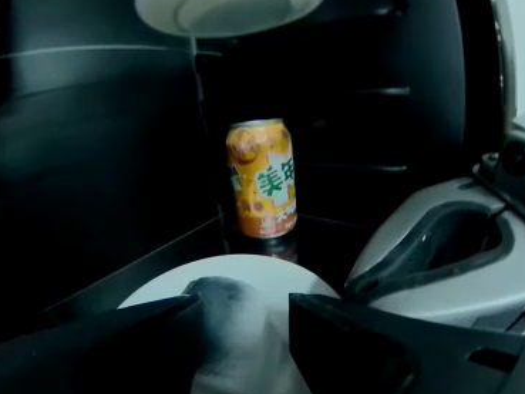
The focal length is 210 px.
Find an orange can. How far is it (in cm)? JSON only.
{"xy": [262, 178], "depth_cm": 19.1}
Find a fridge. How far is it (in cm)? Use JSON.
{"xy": [70, 59], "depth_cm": 16.1}
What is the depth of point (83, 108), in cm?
18.4
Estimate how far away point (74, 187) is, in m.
0.189
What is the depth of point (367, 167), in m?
0.198
